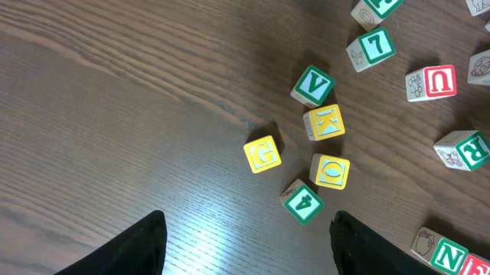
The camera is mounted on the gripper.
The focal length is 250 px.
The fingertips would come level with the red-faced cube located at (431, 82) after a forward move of 16.9 centimeters.
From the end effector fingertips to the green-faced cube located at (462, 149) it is 25.6 centimeters.
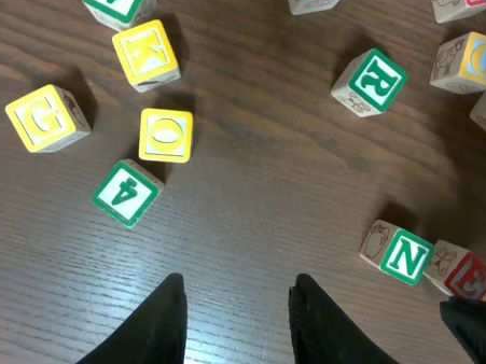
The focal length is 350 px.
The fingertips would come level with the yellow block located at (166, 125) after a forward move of 12.4 centimeters.
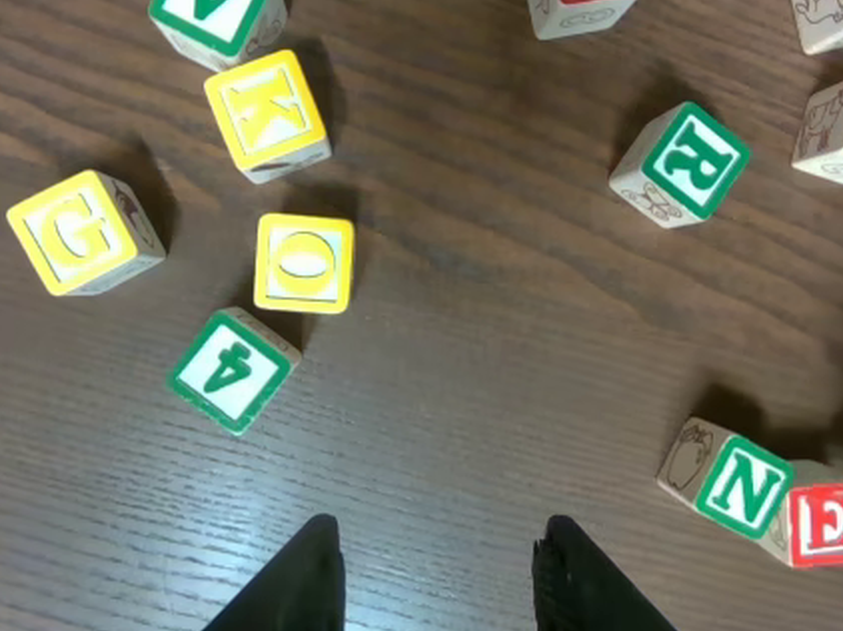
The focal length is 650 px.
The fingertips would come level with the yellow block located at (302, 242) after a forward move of 12.4 centimeters.
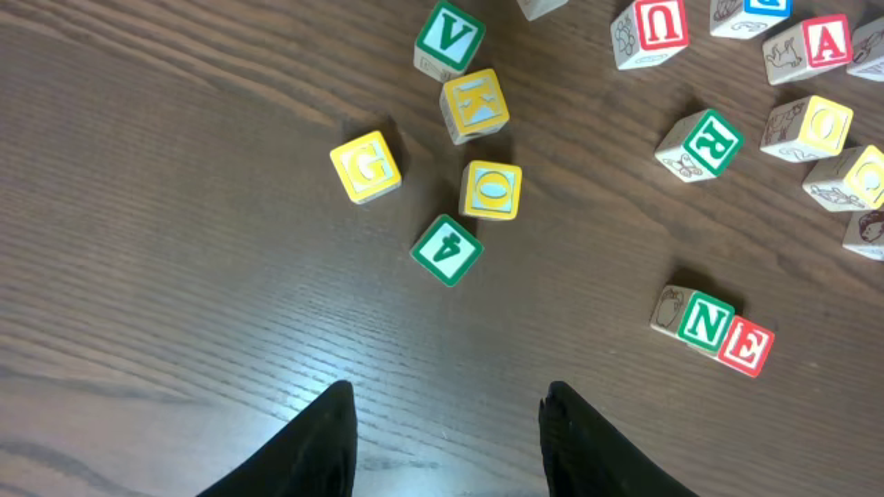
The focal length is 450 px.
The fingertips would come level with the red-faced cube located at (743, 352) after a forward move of 14.1 centimeters.
